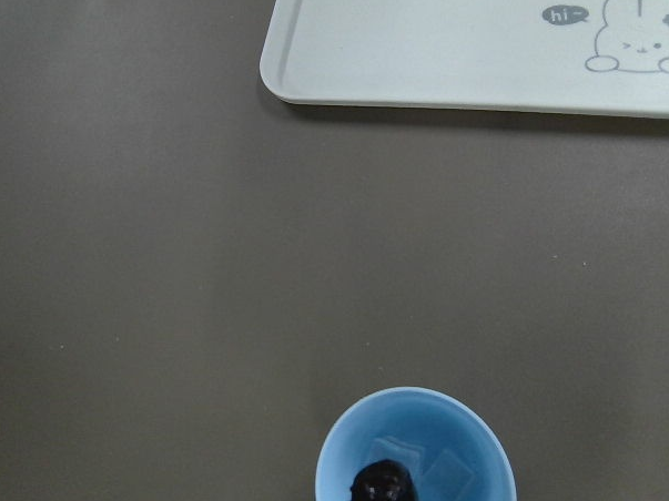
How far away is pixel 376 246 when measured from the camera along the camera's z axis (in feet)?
1.050

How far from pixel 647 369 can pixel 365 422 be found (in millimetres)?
154

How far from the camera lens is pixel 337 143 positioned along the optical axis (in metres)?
0.349

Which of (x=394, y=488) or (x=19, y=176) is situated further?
(x=19, y=176)

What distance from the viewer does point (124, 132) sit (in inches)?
15.57

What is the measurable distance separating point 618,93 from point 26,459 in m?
0.438

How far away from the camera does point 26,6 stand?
46.9 cm

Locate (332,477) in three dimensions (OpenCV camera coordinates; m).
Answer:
(-0.001, 0.096, 0.216)

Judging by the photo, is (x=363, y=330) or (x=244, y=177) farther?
(x=244, y=177)

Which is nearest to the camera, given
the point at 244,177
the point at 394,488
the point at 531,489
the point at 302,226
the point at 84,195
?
the point at 394,488

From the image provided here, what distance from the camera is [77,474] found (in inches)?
12.53

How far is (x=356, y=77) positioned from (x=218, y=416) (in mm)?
243

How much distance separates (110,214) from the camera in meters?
0.374

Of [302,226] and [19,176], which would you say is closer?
[302,226]

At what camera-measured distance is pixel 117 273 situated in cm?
35.7

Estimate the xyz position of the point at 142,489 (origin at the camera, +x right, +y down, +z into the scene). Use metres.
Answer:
(-0.115, 0.143, 0.306)

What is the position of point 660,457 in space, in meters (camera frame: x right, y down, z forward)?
(0.161, 0.102, 0.252)

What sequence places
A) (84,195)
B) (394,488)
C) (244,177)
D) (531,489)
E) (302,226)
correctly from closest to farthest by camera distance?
(394,488), (531,489), (302,226), (244,177), (84,195)

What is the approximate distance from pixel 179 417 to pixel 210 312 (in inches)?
2.63

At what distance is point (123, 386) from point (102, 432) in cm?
3.1

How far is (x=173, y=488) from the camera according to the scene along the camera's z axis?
0.302 meters

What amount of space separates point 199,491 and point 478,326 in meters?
0.188

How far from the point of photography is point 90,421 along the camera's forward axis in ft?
1.073
